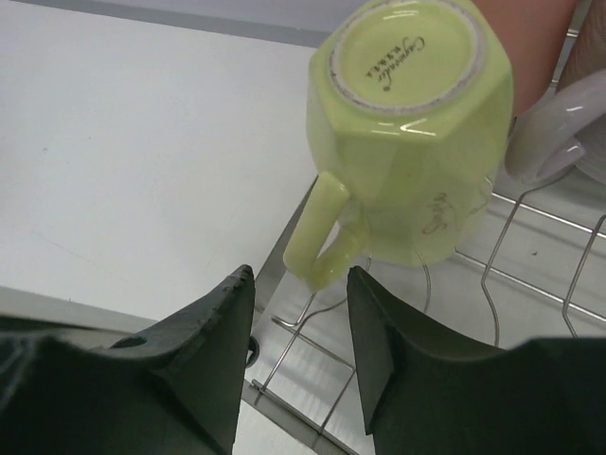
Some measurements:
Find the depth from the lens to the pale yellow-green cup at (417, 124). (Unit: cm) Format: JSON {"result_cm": 10.7}
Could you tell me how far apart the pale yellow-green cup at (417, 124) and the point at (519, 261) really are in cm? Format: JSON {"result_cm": 17.0}
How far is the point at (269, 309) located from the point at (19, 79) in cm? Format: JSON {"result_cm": 42.8}
